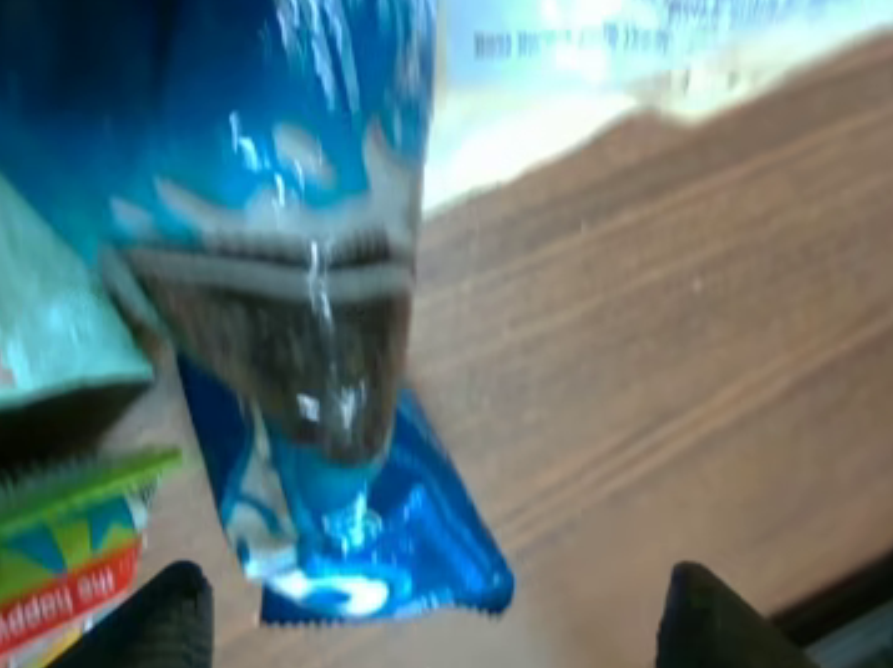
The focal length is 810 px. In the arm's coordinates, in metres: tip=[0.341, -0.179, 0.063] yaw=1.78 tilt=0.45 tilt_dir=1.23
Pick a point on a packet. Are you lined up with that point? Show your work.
Packet: pixel (342, 524)
Spot straight below the gripper: (271, 278)
Error right in the image ≈ 0.000 m
Error up in the image ≈ -0.028 m
Image right, in the arm's axes = (cos(yaw), sin(yaw)) = (cos(1.78), sin(1.78)) = (-0.208, 0.978)
Image up, in the arm's axes = (-sin(yaw), cos(yaw)) = (-0.978, -0.208)
Move = error right * image right + error up * image up = 0.000 * (-0.208, 0.978) + (-0.028) * (-0.978, -0.208) = (0.027, 0.006) m
New position = tip + move = (0.341, -0.179) + (0.027, 0.006) = (0.368, -0.173) m
Length of the move = sqrt(0.027^2 + 0.006^2) = 0.028 m
Lined up (within 0.02 m)? 0.028 >= 0.02, so no
